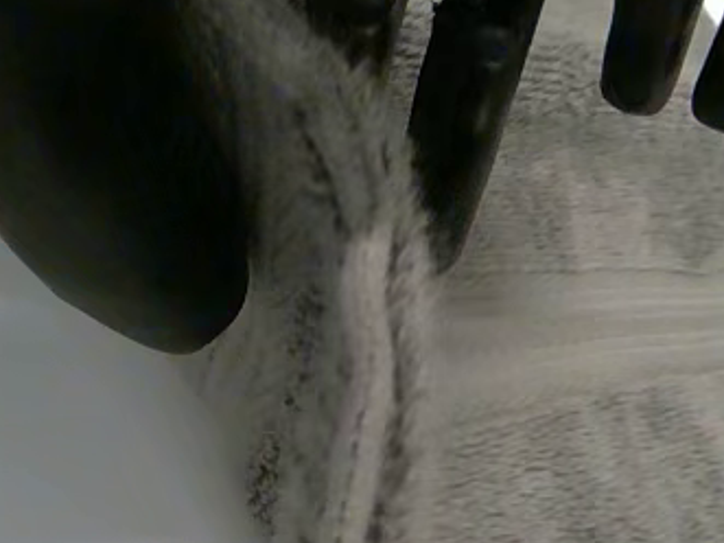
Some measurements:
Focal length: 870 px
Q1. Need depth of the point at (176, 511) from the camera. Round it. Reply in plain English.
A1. Approximately 14 cm.

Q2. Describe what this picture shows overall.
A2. A close, slightly blurry view shows a fuzzy greyish fabric, with a raised fold running down the middle and a flatter part with a smooth band to the right. Black gripper fingers reach in from the top, and a plain pale surface is visible at the lower left.

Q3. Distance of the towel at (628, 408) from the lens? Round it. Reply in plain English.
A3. 23 cm, roughly.

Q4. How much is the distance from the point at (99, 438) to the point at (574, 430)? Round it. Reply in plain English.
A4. Estimated: 12 cm.

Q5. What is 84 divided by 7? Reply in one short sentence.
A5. 84 divided by 7 is 12.

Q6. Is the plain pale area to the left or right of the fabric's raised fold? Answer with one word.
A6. Left

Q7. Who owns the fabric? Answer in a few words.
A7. Can't tell from the photo.

